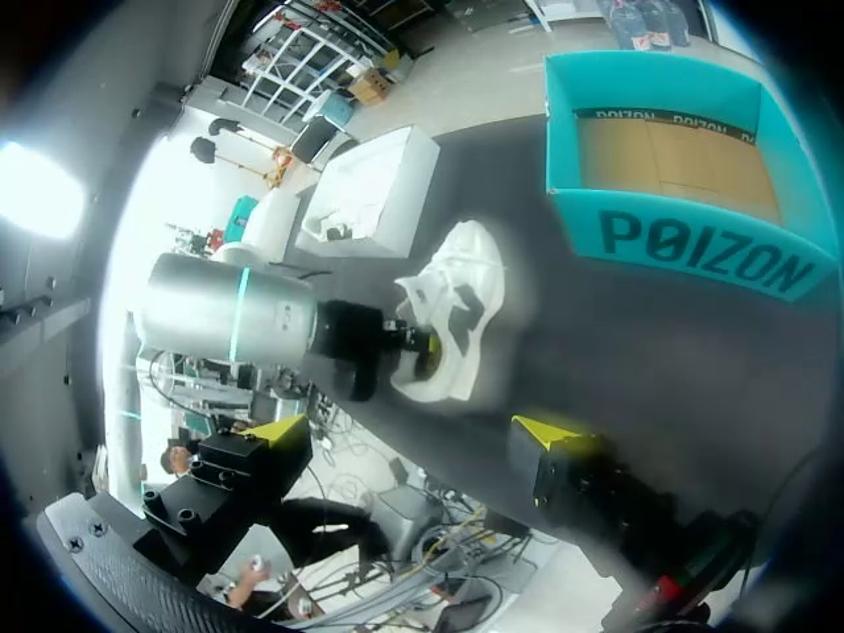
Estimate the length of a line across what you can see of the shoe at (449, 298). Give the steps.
Real size ~ 24.7 cm
Edge pixels: (447, 395), (451, 230)
Apparent size = sqrt((451 - 447)**2 + (395 - 230)**2) = 165 px
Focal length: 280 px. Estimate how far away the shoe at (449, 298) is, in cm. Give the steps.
Depth = focal length * real size / apparent size = 280 * 24.7 / 165 = 41.9 cm
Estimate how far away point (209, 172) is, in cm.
292.3
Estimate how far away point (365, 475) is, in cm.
154.2
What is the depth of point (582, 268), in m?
0.33
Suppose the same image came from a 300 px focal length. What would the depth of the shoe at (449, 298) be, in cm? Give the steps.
Depth = focal length * real size / apparent size = 300 * 24.7 / 165 = 44.9 cm
